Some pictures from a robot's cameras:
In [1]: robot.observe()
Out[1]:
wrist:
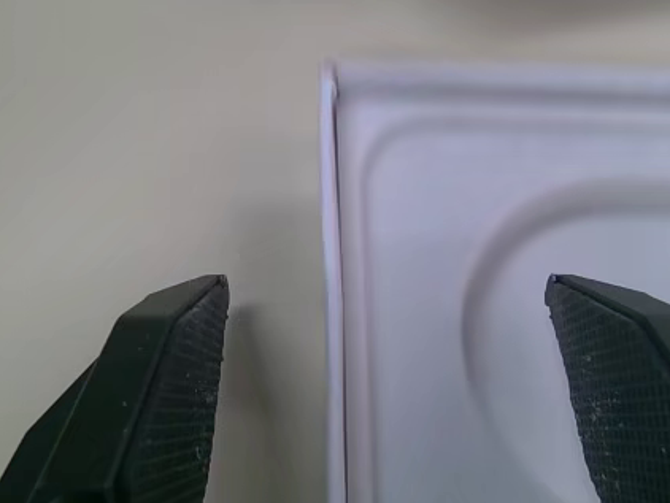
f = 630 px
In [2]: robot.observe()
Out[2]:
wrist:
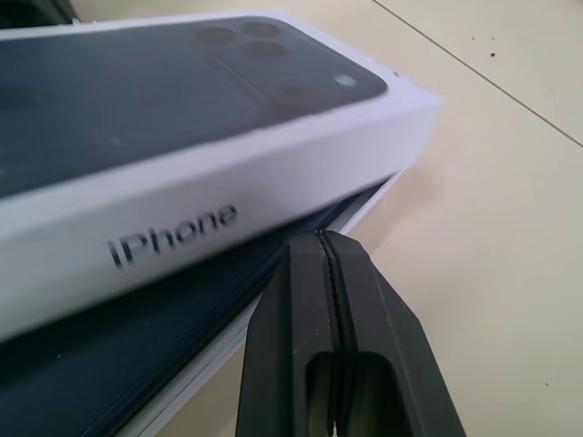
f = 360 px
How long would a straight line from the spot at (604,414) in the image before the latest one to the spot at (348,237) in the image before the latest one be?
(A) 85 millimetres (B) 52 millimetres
(B)
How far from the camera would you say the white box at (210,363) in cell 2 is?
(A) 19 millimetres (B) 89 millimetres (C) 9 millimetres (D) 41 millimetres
(B)
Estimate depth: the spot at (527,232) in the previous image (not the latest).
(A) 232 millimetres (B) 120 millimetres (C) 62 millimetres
(B)
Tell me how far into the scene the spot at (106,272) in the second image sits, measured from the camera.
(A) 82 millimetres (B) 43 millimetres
(A)
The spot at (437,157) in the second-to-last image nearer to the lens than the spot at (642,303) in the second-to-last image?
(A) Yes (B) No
(B)
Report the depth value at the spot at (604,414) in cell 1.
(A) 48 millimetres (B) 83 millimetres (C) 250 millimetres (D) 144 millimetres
(B)
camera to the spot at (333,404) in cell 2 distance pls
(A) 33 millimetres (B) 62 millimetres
(B)
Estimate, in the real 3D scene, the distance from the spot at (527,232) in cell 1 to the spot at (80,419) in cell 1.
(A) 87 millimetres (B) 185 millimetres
(A)
